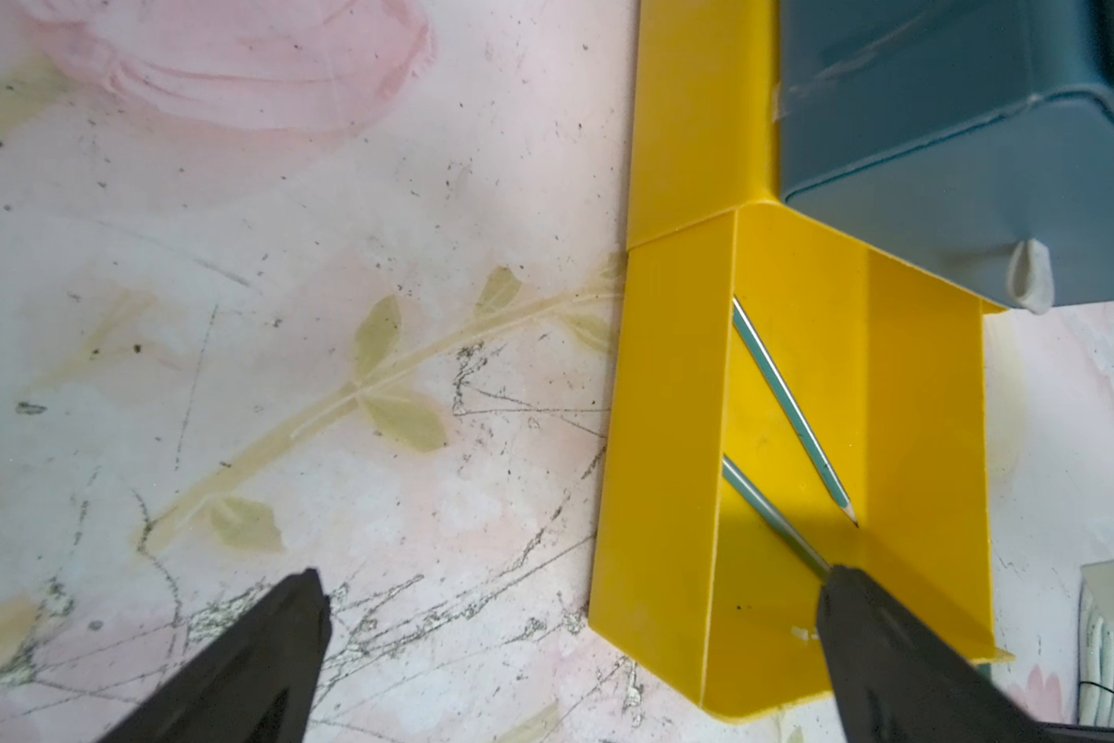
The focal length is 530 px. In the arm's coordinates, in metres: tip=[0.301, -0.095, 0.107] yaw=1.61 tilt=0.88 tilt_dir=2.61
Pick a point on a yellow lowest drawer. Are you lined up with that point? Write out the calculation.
Yellow lowest drawer: pixel (703, 589)
Spot straight below the gripper: (420, 535)
Error right in the picture ≈ 0.065 m
Error up in the picture ≈ -0.013 m
Picture right, in the arm's axes = (cos(yaw), sin(yaw)) = (cos(1.61), sin(1.61)) = (-0.039, 0.999)
Picture up, in the arm's axes = (-sin(yaw), cos(yaw)) = (-0.999, -0.039)
Move = error right × picture right + error up × picture up = 0.065 × (-0.039, 0.999) + (-0.013) × (-0.999, -0.039) = (0.010, 0.065) m
Target = tip + move = (0.301, -0.095) + (0.010, 0.065) = (0.311, -0.030) m
Distance to move = √(0.010² + 0.065²) = 0.066 m
Lined up (within 0.02 m)? 0.066 ≥ 0.02, so no
